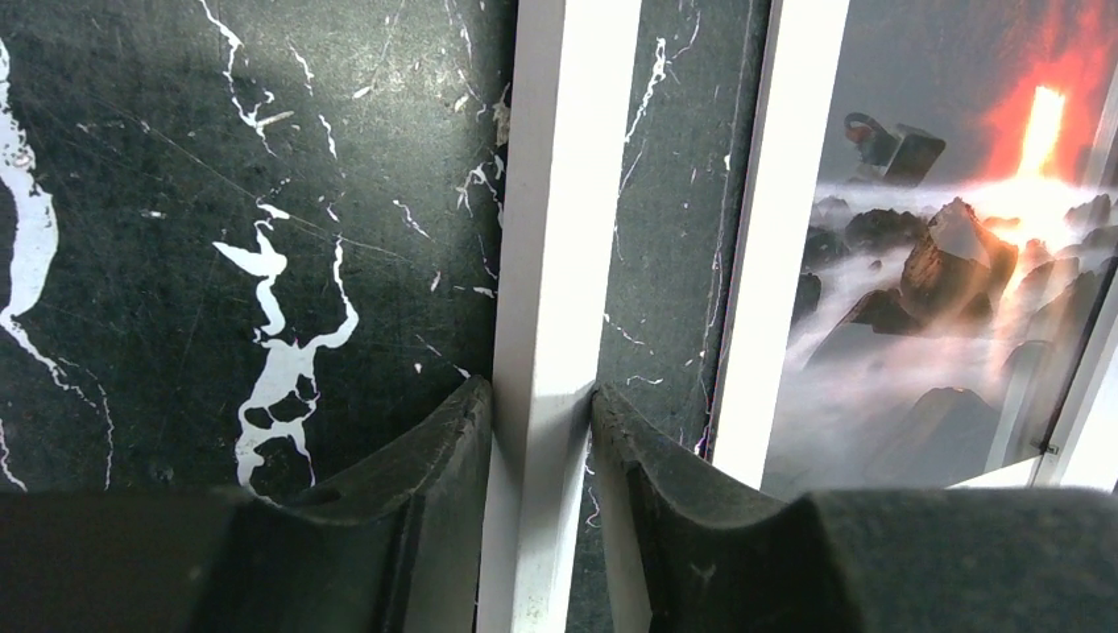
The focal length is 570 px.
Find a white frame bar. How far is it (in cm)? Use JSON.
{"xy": [576, 33], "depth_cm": 11.7}
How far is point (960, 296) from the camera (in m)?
0.23
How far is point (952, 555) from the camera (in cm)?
3.1
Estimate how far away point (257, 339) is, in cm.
12.3
